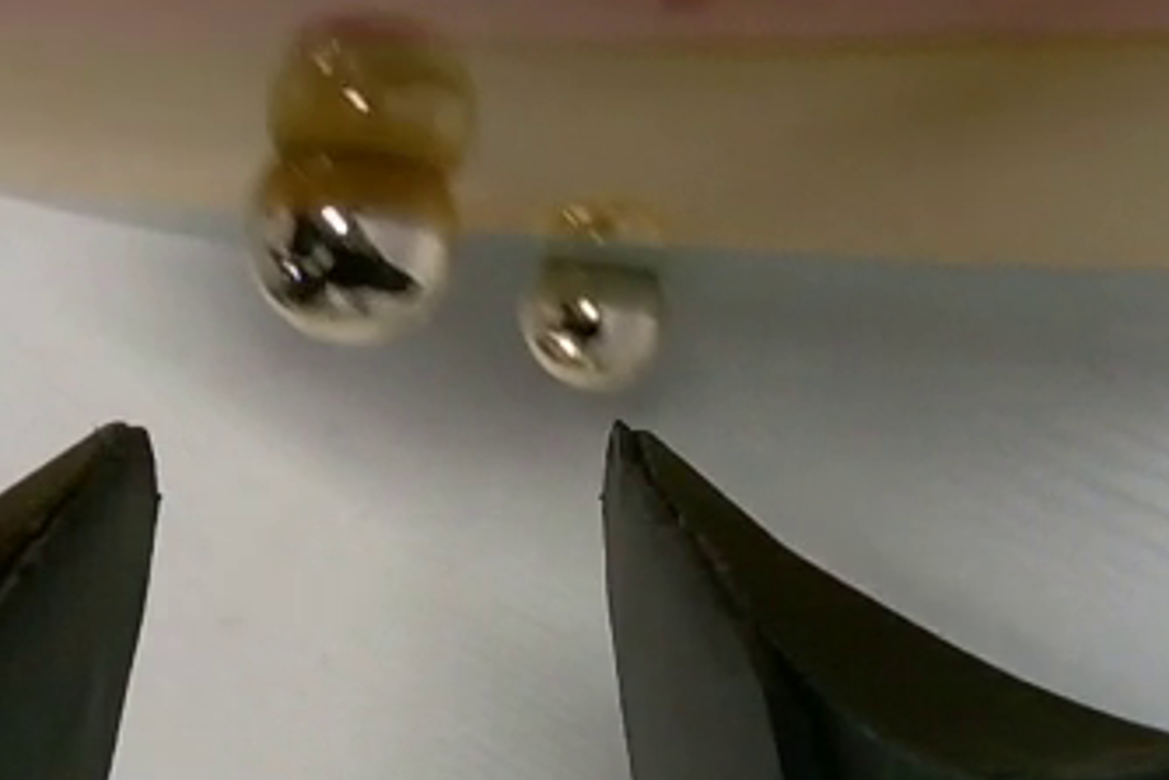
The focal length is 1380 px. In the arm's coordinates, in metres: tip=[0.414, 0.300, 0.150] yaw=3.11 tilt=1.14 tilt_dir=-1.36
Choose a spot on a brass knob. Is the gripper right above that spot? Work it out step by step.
Brass knob: pixel (351, 218)
Going straight down, the gripper lands at: (714, 517)
Error right in the image ≈ 0.002 m
Error up in the image ≈ 0.024 m
Image right, in the arm's axes = (cos(yaw), sin(yaw)) = (cos(3.11), sin(3.11)) = (-1.000, 0.032)
Image up, in the arm's axes = (-sin(yaw), cos(yaw)) = (-0.032, -1.000)
Move = error right · image right + error up · image up = 0.002 · (-1.000, 0.032) + 0.024 · (-0.032, -1.000) = (-0.003, -0.024) m
New position = tip + move = (0.414, 0.300) + (-0.003, -0.024) = (0.411, 0.276) m
Distance to move = √((-0.003)² + (-0.024)²) = 0.024 m
Lined up (within 0.02 m)? 0.024 ≥ 0.02, so no
